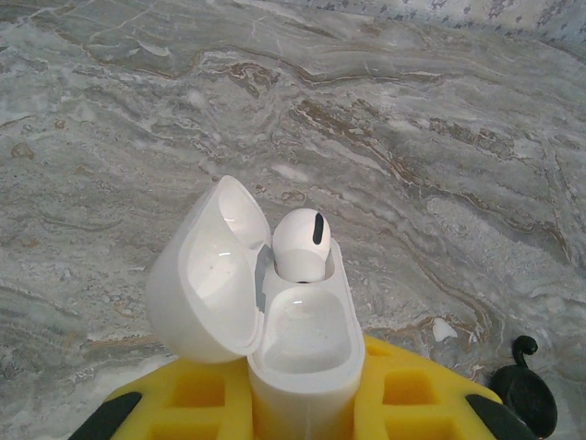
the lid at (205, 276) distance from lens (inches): 2.5
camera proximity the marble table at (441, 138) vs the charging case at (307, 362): charging case
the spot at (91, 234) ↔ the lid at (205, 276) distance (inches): 8.5
